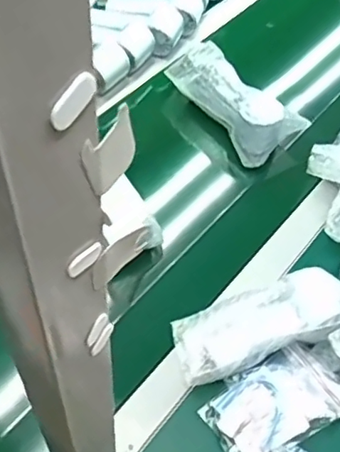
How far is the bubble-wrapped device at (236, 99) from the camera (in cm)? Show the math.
Edge pixels: (194, 45), (282, 146)
Physical size ≈ 18.9 cm
Apparent size = √((282 − 194)² + (146 − 45)²) = 134 px
Focal length ≈ 570 px
Distance from the camera = focal length × physical size / apparent size = 570 × 18.9 / 134 = 80.4 cm
